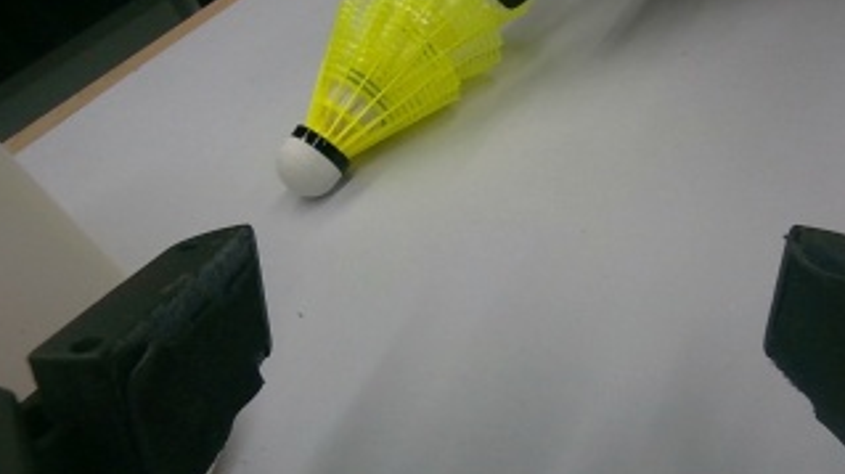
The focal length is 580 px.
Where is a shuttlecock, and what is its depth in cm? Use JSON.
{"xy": [417, 43], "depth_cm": 24.3}
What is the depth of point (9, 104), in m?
1.43
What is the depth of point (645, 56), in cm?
26.7
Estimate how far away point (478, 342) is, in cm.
17.9
